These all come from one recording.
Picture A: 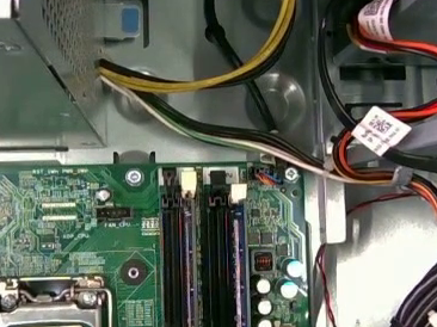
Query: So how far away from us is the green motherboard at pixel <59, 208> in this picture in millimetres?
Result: 209 mm.
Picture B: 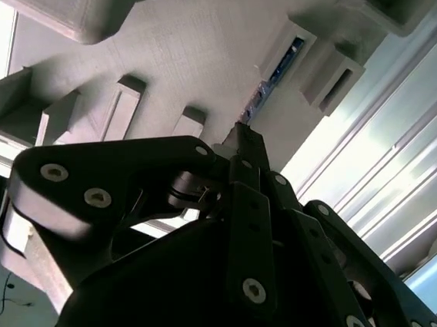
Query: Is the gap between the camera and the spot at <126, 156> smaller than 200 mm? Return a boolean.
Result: True
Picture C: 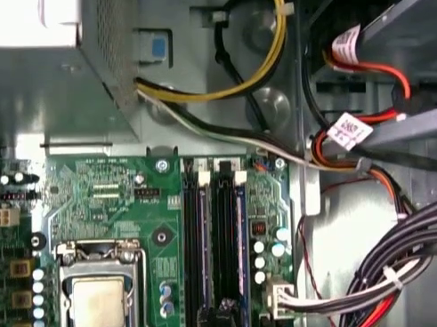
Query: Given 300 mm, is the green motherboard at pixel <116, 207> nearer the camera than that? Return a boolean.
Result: True
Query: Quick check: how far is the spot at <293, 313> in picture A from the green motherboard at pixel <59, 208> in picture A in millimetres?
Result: 116 mm.
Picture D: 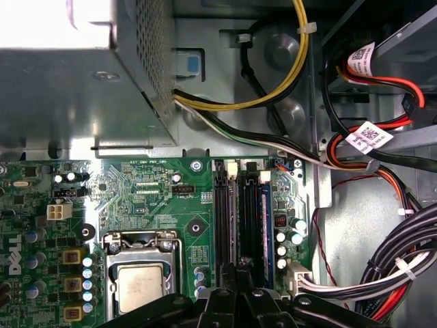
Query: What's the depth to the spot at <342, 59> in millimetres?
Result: 157 mm.
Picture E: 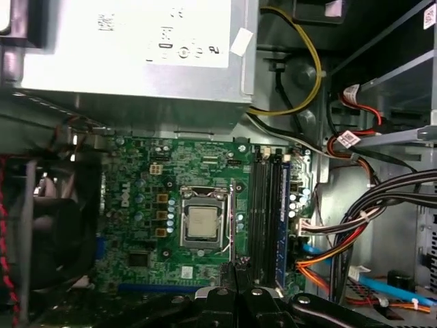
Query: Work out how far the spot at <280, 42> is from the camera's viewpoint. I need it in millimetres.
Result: 288 mm.
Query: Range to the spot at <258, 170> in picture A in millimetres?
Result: 217 mm.
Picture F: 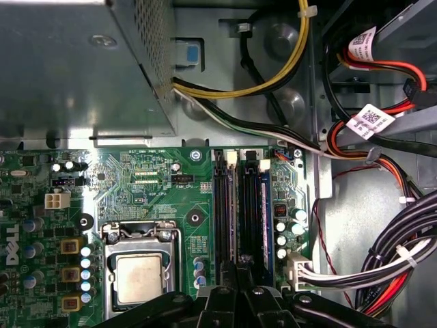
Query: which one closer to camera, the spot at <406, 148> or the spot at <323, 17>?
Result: The spot at <406, 148>.
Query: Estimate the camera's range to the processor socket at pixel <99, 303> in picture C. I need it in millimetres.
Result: 196 mm.
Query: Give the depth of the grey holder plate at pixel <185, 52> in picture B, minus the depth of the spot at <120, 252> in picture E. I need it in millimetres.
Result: -94 mm.
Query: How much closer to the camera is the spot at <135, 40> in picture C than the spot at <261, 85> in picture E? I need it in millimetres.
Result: 103 mm.
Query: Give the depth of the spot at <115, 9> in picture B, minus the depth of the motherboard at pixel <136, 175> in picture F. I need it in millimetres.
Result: -123 mm.
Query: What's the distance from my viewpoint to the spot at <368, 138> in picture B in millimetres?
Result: 230 mm.
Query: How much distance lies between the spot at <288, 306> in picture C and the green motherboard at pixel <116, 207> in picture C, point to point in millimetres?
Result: 113 mm.
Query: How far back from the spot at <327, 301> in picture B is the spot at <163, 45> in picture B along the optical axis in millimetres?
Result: 124 mm.
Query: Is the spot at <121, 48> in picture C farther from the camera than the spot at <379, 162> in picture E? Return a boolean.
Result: False
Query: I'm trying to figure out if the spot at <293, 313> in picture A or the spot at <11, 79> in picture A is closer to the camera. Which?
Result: The spot at <11, 79> in picture A.
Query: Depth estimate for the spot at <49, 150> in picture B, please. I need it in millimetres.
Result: 83 mm.
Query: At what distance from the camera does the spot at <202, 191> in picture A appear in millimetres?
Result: 214 mm.
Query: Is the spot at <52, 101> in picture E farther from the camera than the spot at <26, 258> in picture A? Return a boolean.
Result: False
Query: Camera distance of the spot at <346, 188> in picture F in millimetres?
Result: 212 mm.
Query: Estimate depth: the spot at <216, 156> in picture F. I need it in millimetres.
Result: 188 mm.
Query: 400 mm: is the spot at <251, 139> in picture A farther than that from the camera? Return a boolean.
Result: False
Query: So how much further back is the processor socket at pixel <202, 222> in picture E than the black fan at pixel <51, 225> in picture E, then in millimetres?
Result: 115 mm.
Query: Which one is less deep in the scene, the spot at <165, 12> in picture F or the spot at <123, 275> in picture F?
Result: The spot at <165, 12> in picture F.
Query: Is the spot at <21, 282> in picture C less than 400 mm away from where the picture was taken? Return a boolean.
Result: True
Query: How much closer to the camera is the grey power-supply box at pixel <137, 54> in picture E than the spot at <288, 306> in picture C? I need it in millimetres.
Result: 37 mm.
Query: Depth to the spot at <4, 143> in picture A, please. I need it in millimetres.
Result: 204 mm.
